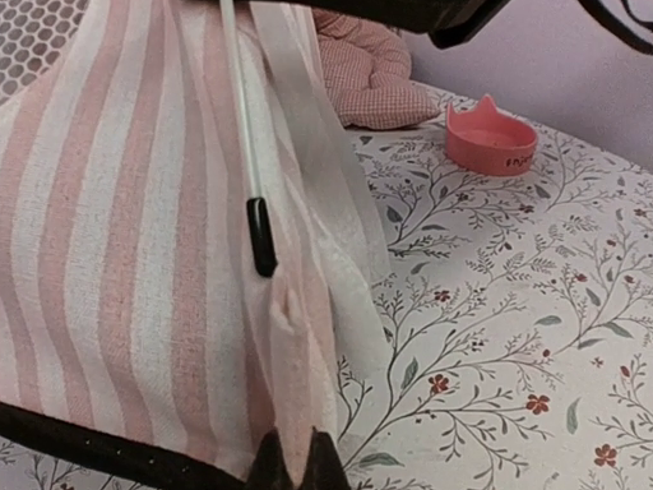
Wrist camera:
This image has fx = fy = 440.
From where the picture was taken, point (54, 484) is about 22 cm away.
Comparing point (432, 443) and point (591, 195), the smaller distance from the camera belongs to point (432, 443).
Comparing point (333, 96) and point (551, 419), the smaller distance from the camera belongs to point (551, 419).
The camera is separated from point (484, 462) by 24 cm.
Seen from the camera, point (435, 445) lies at a depth of 25 cm.
Point (54, 484) lies at a distance from point (591, 195) of about 61 cm.
